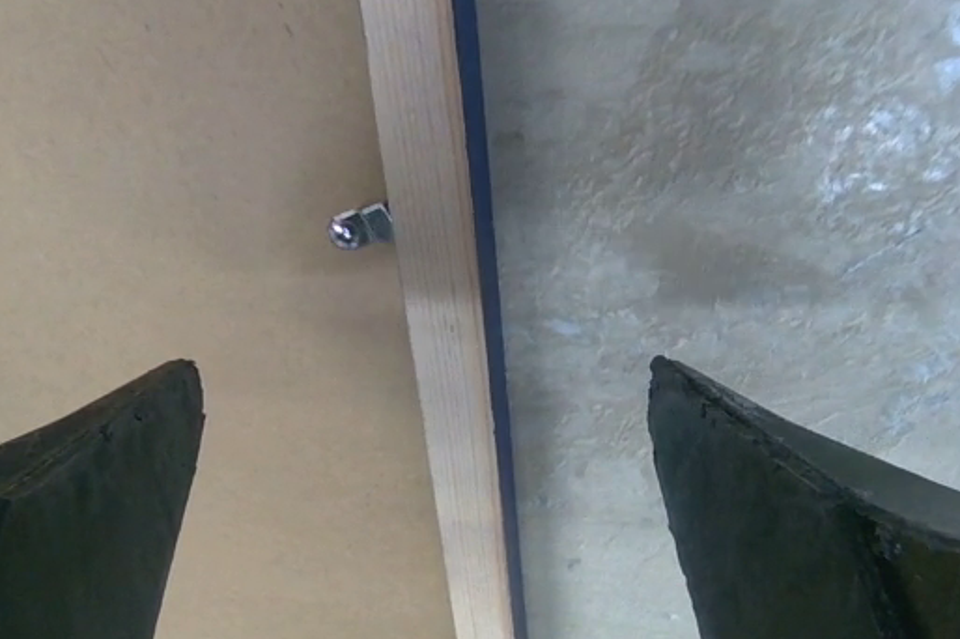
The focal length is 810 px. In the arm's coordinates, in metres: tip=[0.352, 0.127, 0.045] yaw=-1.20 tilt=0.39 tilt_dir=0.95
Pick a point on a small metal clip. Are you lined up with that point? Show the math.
Small metal clip: pixel (361, 228)
Where the gripper would land: (432, 357)
Gap right in the picture ≈ -0.019 m
Gap up in the picture ≈ 0.018 m
Picture right, in the arm's axes = (cos(yaw), sin(yaw)) = (cos(-1.20), sin(-1.20)) = (0.362, -0.932)
Picture up, in the arm's axes = (-sin(yaw), cos(yaw)) = (0.932, 0.362)
Move = gap right × picture right + gap up × picture up = -0.019 × (0.362, -0.932) + 0.018 × (0.932, 0.362) = (0.010, 0.024) m
New position = tip + move = (0.352, 0.127) + (0.010, 0.024) = (0.362, 0.151) m
Distance to move = √(0.010² + 0.024²) = 0.026 m
Lined up (within 0.02 m)? 0.026 ≥ 0.02, so no
